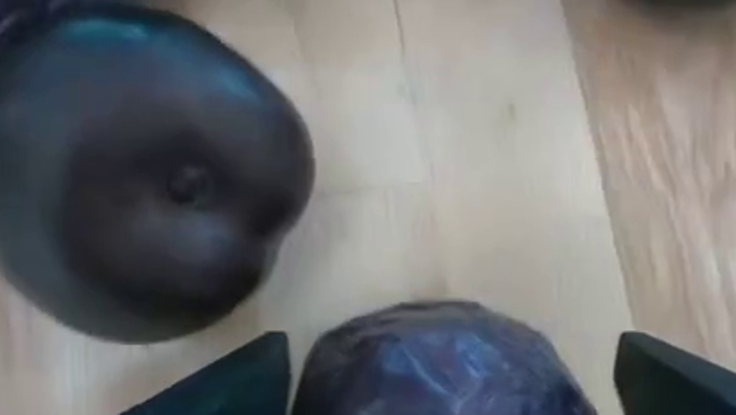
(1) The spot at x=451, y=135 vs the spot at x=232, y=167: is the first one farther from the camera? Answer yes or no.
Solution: Yes.
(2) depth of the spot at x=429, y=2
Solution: 6 in.
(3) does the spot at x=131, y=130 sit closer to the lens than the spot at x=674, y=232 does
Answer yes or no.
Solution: Yes.
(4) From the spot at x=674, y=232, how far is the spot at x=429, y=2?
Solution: 3 in.
